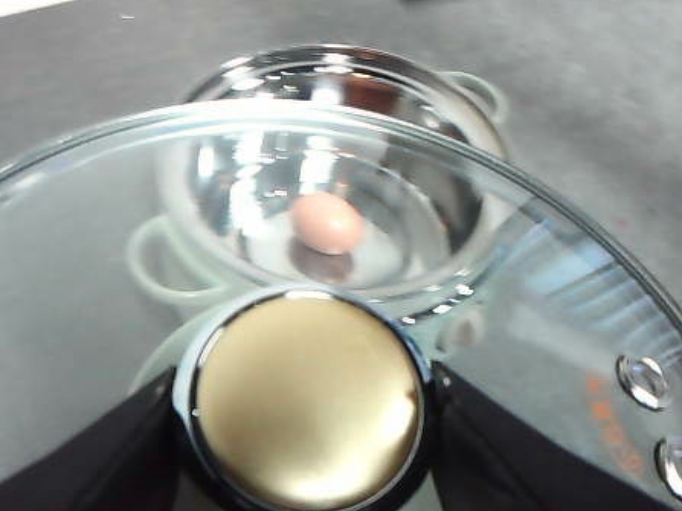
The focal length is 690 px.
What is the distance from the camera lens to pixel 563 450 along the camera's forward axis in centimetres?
9.6

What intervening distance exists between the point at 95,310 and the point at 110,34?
39.0 centimetres

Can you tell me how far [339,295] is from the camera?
4.69 inches

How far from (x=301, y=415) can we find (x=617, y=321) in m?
0.127

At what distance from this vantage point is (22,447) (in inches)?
17.80

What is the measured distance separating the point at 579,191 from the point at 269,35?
0.359 m

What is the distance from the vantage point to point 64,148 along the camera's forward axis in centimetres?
18.5

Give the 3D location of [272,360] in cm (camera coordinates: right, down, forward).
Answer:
(-1.1, 1.7, 11.0)

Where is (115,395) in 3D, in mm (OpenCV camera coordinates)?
(-155, 97, 471)

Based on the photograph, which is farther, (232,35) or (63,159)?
(232,35)

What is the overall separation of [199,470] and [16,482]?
0.025 m

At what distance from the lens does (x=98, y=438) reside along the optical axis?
98 millimetres

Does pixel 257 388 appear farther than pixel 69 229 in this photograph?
No

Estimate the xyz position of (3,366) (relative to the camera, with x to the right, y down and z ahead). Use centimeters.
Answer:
(-23.7, 7.8, 47.9)

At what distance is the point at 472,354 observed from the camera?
458 millimetres

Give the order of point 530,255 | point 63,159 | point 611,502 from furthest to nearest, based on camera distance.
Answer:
1. point 530,255
2. point 63,159
3. point 611,502

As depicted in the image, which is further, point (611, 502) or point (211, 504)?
point (211, 504)

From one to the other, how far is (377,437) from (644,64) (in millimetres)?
786

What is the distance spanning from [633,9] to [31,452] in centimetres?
79.9

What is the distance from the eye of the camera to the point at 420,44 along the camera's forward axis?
76.4cm

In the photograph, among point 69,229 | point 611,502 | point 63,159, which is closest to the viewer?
point 611,502

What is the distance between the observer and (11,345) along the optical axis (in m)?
0.483

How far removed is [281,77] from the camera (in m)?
0.521
